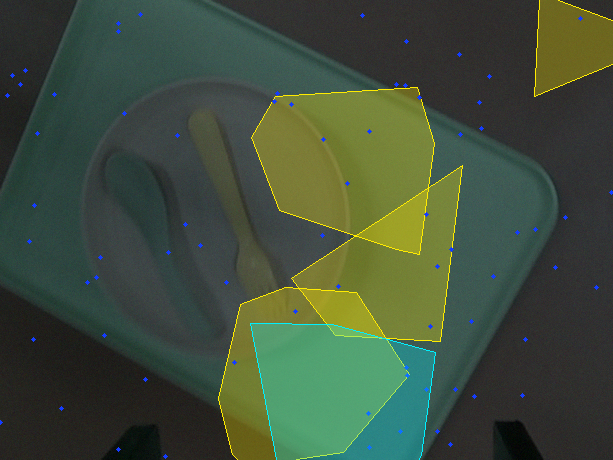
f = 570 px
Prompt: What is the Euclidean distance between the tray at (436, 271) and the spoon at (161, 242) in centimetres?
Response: 20.1 centimeters

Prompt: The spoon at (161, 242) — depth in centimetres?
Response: 42.7 centimeters

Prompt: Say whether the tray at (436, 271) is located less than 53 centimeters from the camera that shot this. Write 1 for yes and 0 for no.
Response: 1

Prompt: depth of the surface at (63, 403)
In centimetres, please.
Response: 47.7 centimeters

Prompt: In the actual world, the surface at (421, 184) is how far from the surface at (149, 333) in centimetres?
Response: 22.8 centimeters

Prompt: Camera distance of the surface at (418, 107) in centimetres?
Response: 38.7 centimeters

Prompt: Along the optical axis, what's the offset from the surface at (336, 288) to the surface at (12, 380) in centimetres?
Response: 7.1 centimeters

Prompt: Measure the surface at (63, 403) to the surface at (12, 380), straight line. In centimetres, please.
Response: 4.8 centimeters

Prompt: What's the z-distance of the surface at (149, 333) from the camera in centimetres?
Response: 43.2 centimeters

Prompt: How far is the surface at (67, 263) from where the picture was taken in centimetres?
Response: 45.7 centimeters

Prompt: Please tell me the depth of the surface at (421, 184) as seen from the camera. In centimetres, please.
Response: 39.3 centimeters

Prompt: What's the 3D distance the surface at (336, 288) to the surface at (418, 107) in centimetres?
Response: 14.2 centimeters

